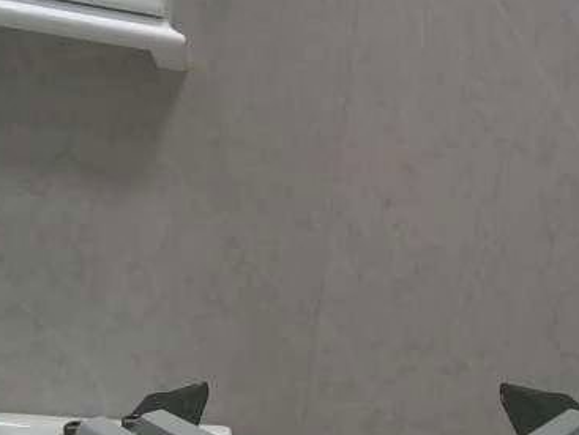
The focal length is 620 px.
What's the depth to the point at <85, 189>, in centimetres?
About 59.8 cm.
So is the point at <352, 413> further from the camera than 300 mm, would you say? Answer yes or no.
Yes
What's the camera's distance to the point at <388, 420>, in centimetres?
It's roughly 65.2 cm from the lens.
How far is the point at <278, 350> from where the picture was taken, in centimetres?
63.3 cm or so.
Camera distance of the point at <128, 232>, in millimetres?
Around 606 mm.
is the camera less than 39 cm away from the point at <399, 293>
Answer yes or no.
No
